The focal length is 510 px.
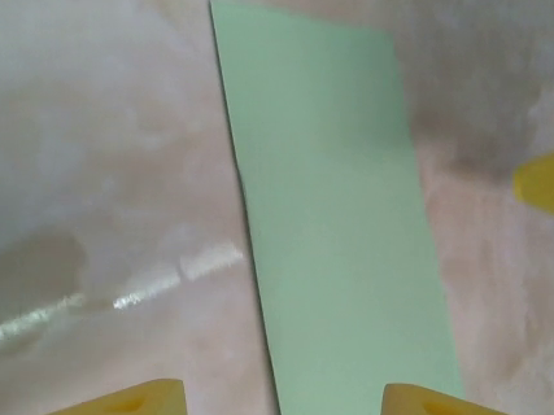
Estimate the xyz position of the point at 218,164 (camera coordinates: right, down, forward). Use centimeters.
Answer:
(-2.0, -1.5, 17.5)

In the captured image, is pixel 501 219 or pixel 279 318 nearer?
pixel 279 318

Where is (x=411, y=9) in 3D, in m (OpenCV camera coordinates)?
(0.067, -0.098, 0.255)

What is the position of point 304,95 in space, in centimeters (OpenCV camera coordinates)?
(1.1, -4.4, 20.3)

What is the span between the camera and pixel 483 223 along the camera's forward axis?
254 mm

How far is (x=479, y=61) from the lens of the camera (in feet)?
0.921

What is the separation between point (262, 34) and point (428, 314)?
0.444ft

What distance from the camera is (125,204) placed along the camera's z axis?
0.155m

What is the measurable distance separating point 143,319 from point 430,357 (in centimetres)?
12.7

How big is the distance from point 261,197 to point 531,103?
0.209 metres

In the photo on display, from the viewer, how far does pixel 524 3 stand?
0.324 metres

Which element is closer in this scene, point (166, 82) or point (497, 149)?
point (166, 82)

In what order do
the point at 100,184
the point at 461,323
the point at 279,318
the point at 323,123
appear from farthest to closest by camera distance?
the point at 461,323, the point at 323,123, the point at 279,318, the point at 100,184

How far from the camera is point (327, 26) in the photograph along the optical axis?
0.715 feet

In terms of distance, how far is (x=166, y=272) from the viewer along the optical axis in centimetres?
15.8

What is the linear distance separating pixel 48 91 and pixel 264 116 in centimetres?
7.4

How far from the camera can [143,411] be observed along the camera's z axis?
7.6cm

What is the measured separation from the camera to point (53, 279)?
0.457 feet

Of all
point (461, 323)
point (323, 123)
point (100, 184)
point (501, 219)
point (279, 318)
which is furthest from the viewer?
point (501, 219)

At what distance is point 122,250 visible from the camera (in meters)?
0.151

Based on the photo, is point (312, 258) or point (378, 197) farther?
point (378, 197)

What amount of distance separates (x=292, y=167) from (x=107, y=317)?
0.281 feet

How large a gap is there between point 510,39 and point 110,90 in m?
0.250
